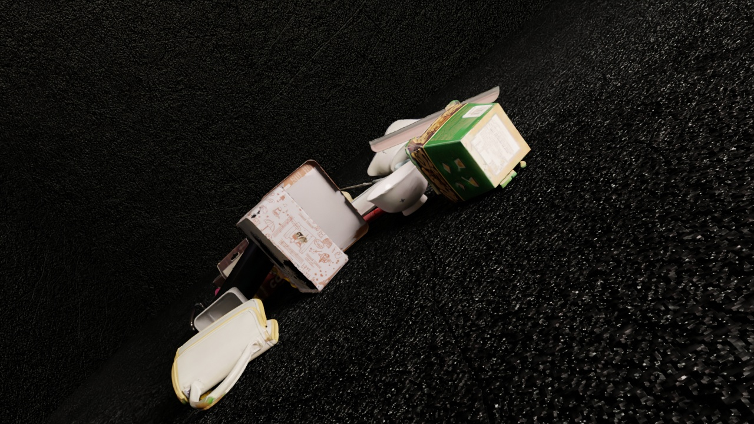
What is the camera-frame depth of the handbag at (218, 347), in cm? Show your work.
Edges: (179, 400), (276, 320)
True span parallel to the image plane: about 18.7 cm
Apparent span = sqrt((276 - 179)^2 + (400 - 320)^2) = 126 px
Focal length: about 540 px
Distance = focal length * true span / apparent span = 540 * 18.7 / 126 = 80.1 cm
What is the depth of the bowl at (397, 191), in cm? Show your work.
Edges: (368, 201), (415, 166)
True span parallel to the image plane: about 10.0 cm
Apparent span = sqrt((415 - 368)^2 + (201 - 166)^2) = 59 px
Distance = focal length * true span / apparent span = 540 * 10.0 / 59 = 91.5 cm
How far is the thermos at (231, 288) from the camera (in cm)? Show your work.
Edges: (260, 249), (198, 331)
True span parallel to the image plane: about 21.0 cm
Apparent span = sqrt((260 - 198)^2 + (331 - 249)^2) = 103 px
Distance = focal length * true span / apparent span = 540 * 21.0 / 103 = 110.1 cm
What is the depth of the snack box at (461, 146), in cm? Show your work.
Edges: (430, 184), (510, 119)
True span parallel to the image plane: about 13.8 cm
Apparent span = sqrt((510 - 430)^2 + (184 - 119)^2) = 103 px
Distance = focal length * true span / apparent span = 540 * 13.8 / 103 = 72.3 cm
